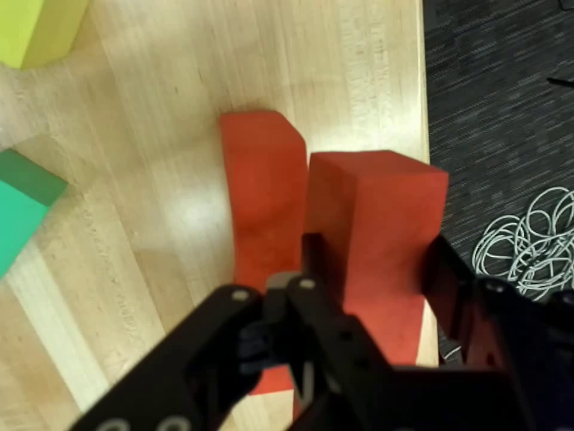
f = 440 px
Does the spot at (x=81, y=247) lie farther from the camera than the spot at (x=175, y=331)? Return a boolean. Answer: true
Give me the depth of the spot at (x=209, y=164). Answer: 27.1 centimeters
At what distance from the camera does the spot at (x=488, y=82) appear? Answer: 133.5 centimeters
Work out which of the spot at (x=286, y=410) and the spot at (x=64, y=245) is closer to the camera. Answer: the spot at (x=64, y=245)
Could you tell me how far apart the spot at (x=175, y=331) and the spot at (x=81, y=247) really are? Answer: 20.6 centimeters
